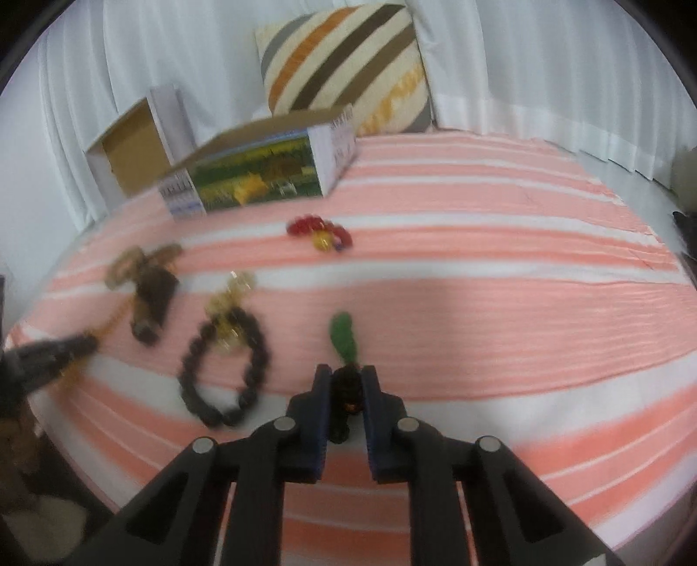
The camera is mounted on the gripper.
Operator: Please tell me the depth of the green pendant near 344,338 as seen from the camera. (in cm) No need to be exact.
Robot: 15 cm
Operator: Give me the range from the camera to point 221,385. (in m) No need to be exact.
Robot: 0.14 m
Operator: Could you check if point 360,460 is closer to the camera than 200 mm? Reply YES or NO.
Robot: YES
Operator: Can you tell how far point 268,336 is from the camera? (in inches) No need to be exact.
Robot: 6 in
